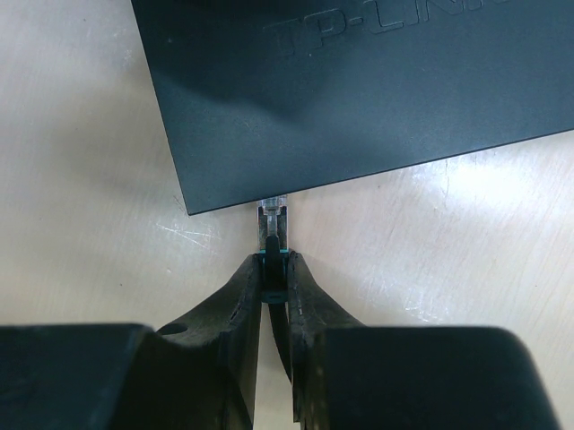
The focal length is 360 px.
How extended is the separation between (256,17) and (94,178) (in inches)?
3.62

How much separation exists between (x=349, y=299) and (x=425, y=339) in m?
0.123

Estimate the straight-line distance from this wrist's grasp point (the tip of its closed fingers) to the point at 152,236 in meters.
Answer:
0.054

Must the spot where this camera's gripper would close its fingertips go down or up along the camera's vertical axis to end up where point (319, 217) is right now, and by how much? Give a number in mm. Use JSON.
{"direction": "up", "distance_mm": 19}

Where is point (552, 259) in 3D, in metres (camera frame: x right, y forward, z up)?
(0.111, 0.147, -0.018)

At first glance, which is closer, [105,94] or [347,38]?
[347,38]

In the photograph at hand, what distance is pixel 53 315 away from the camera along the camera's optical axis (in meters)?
0.158

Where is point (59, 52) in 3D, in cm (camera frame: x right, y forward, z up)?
(-9.1, 13.9, 6.6)

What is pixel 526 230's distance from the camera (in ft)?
0.478

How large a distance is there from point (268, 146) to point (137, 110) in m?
0.061

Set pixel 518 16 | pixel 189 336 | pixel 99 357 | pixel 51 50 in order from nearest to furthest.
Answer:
pixel 99 357 → pixel 189 336 → pixel 518 16 → pixel 51 50

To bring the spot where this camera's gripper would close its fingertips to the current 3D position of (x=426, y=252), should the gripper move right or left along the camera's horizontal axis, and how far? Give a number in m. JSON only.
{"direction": "right", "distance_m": 0.063}

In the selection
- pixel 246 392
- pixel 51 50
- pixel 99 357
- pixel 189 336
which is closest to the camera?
pixel 99 357

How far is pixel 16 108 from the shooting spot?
5.65 inches

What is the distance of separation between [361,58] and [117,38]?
3.77 inches

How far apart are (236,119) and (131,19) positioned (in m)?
0.065

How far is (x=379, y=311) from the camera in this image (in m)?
0.153

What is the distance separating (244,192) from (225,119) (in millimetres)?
25

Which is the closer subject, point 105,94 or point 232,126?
point 232,126

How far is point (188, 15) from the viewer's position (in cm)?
11.3

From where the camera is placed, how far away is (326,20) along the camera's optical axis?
11.4 centimetres

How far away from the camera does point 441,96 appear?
120 mm

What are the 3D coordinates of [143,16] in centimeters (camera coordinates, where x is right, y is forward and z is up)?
(-4.7, 11.3, 6.5)

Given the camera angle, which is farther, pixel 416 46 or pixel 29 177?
pixel 29 177

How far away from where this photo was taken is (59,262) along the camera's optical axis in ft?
0.504

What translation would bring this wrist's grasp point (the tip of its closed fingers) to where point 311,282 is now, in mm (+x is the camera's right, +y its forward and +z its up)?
(12, -41, -1)

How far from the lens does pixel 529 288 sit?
0.491 ft
